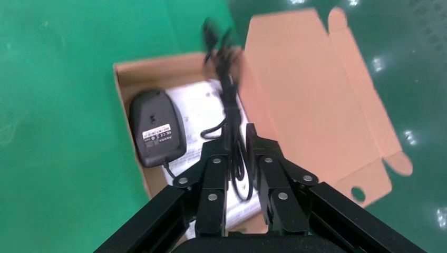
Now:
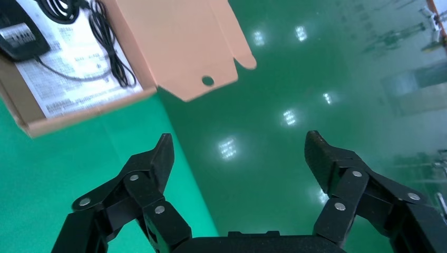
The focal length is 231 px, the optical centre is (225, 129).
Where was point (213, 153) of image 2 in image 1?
out of view
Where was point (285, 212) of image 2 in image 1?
out of view
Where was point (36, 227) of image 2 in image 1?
out of view
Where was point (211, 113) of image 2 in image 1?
hidden
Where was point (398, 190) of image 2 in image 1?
on the gripper
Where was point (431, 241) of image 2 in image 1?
on the gripper
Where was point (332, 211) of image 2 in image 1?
on the gripper
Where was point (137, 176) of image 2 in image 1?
on the gripper
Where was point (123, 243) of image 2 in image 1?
out of view
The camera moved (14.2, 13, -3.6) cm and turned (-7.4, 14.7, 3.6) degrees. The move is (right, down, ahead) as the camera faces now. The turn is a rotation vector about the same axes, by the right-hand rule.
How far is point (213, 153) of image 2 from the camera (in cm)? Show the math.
Match in image 1: out of view, so can't triangulate
Estimated depth ≈ 41.5 cm
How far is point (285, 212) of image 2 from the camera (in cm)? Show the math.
Match in image 1: out of view, so can't triangulate
Estimated depth ≈ 48.9 cm
